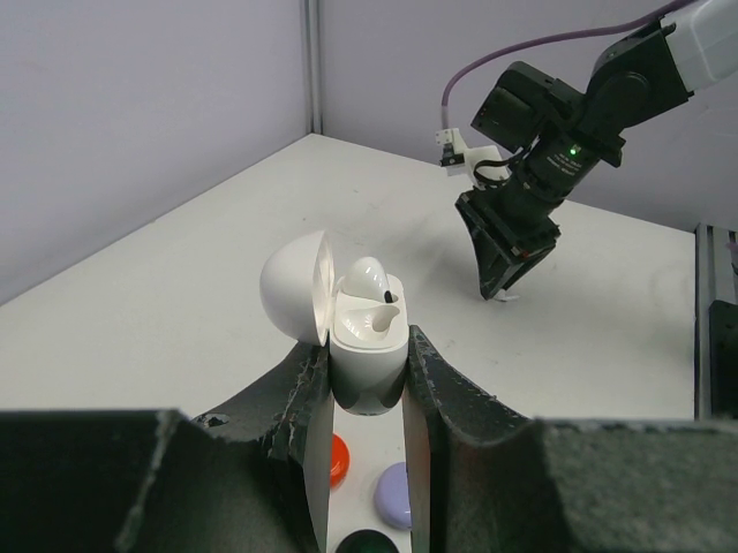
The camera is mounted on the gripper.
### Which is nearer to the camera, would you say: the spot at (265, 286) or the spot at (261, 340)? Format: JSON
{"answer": "spot at (265, 286)"}

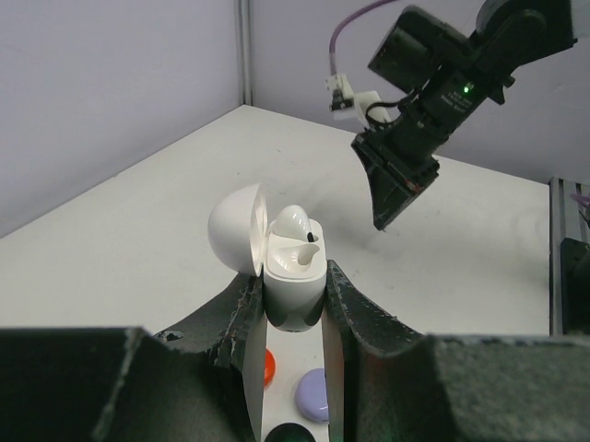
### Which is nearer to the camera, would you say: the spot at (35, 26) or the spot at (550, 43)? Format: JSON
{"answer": "spot at (550, 43)"}

